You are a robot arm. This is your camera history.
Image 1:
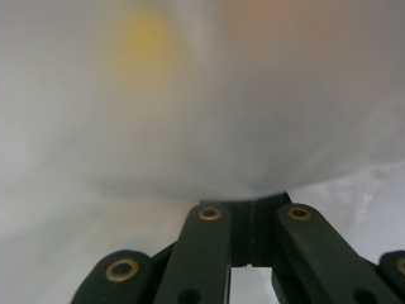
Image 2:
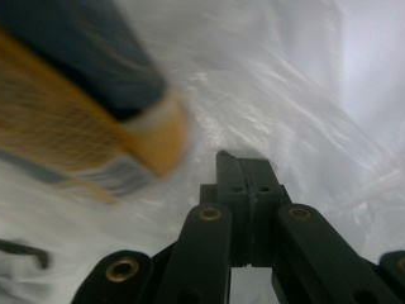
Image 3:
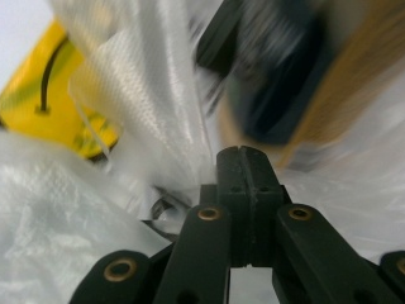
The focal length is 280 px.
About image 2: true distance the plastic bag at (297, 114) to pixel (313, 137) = 0.6 inches
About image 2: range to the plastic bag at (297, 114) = 4.9 inches
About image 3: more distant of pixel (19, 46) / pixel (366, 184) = pixel (19, 46)
